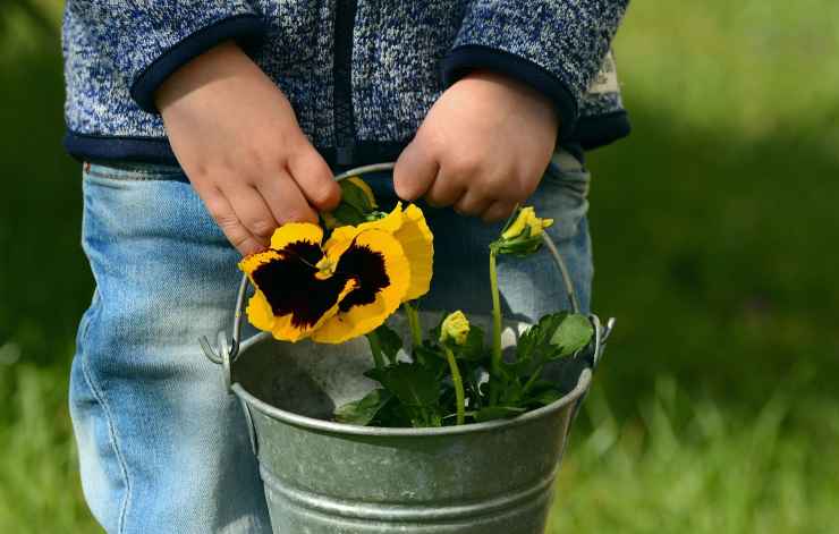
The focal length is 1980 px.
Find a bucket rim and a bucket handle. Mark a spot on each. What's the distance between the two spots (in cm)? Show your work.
Bucket rim: at (410, 432), depth ~ 96.3 cm
Bucket handle: at (236, 339), depth ~ 104.9 cm
Gap in the image plane ~ 10.2 cm
Depth gap = 104.9 - 96.3 = 8.6 cm
Straight-line distance = sqrt(gap in the image plane**2 + depth gap**2) = sqrt(10.2**2 + 8.6**2) = 13.3 cm
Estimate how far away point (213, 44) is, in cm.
105.7
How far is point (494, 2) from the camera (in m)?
1.097
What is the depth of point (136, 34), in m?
1.067
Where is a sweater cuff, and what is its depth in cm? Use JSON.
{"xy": [516, 71], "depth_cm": 107.4}
